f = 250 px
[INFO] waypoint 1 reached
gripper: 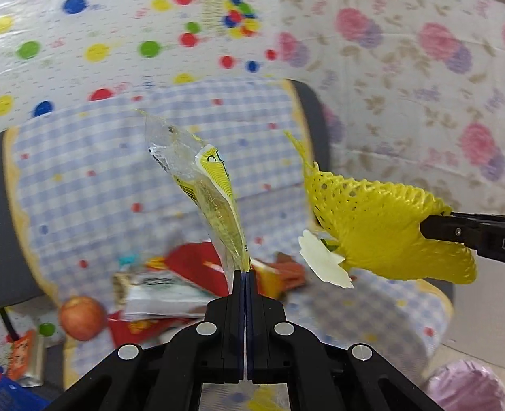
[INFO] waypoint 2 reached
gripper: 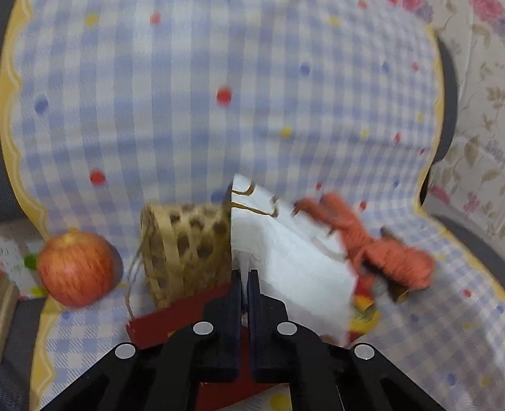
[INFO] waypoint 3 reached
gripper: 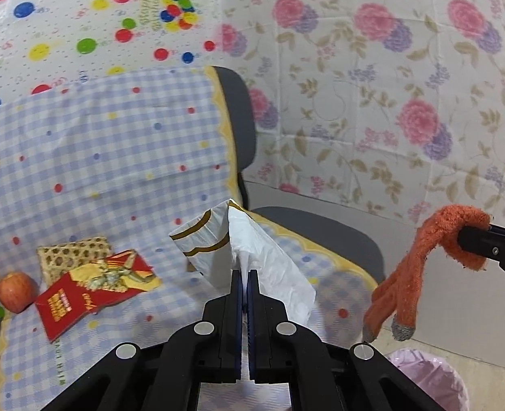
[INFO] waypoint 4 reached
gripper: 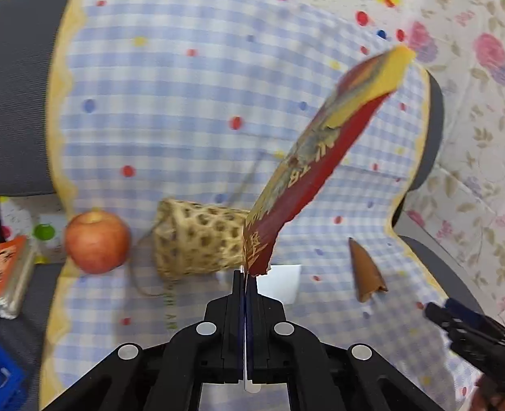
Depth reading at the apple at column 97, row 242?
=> Roughly 0.225 meters.
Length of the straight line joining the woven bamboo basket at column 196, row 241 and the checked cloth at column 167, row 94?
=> Roughly 0.146 meters.
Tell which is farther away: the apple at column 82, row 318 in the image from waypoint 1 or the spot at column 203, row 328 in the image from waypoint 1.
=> The apple at column 82, row 318 in the image from waypoint 1.
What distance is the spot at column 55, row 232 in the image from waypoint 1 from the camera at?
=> Roughly 0.285 meters.
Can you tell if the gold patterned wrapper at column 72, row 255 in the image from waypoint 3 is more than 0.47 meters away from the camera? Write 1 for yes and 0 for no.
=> 0
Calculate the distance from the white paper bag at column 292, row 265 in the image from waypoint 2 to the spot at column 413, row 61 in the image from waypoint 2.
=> Roughly 0.348 meters.
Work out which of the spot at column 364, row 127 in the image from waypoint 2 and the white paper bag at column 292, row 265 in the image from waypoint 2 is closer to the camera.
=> The white paper bag at column 292, row 265 in the image from waypoint 2.
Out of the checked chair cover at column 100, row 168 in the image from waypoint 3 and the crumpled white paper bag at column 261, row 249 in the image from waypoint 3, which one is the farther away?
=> The checked chair cover.
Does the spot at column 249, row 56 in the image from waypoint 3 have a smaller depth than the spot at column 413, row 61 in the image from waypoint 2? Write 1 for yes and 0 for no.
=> 0
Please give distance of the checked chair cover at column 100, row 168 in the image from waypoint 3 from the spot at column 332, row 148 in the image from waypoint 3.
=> Roughly 0.569 meters.
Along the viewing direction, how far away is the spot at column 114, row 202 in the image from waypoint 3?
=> Roughly 0.407 meters.
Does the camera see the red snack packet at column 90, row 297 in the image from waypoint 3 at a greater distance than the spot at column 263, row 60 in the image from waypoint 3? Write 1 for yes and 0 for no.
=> 0
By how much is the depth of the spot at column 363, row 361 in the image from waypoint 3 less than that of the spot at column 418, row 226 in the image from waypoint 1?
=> 0.105 meters.
